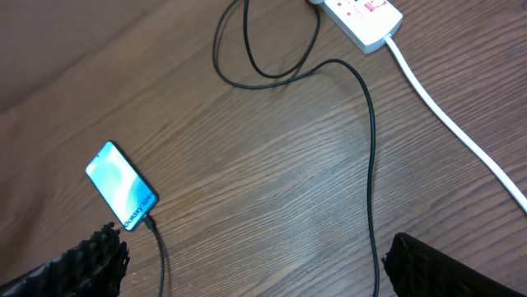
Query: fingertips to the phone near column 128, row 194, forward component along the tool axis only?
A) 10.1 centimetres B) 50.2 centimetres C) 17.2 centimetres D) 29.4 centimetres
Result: D) 29.4 centimetres
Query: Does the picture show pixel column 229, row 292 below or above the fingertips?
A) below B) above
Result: A) below
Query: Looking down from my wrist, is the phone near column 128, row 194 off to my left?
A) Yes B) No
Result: A) Yes
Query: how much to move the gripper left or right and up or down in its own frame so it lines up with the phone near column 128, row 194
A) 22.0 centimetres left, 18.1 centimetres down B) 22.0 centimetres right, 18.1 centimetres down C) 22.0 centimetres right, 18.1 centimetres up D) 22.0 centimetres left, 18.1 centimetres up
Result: A) 22.0 centimetres left, 18.1 centimetres down
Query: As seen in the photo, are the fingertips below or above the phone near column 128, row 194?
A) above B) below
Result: B) below
